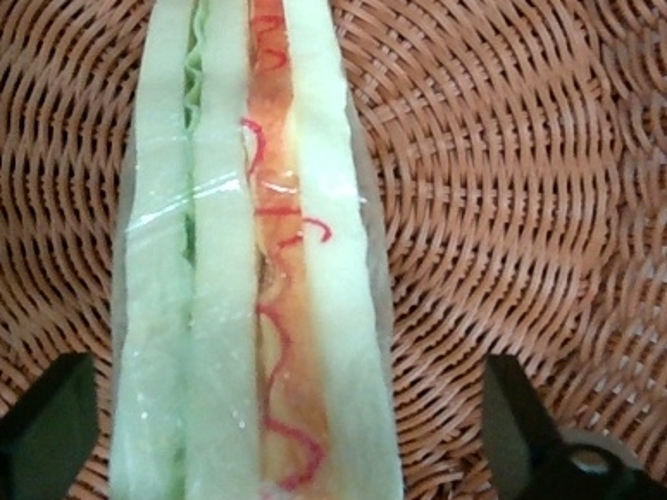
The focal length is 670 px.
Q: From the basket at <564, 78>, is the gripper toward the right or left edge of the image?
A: left
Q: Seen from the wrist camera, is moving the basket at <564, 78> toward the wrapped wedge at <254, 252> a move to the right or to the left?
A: left
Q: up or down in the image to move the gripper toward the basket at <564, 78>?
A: up
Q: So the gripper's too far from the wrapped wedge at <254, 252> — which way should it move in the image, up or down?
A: up
